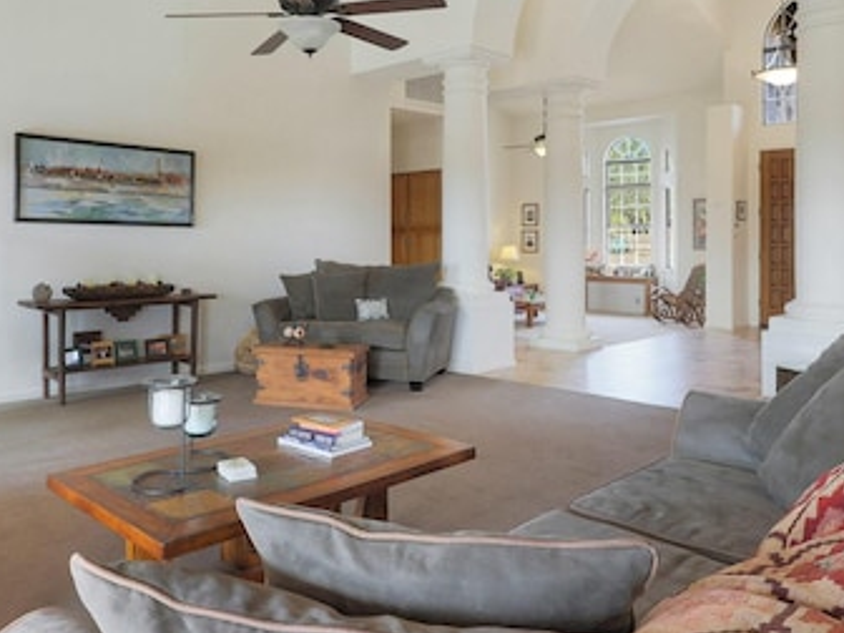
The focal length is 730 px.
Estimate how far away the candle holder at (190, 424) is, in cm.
217.2
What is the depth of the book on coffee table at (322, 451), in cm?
245.3
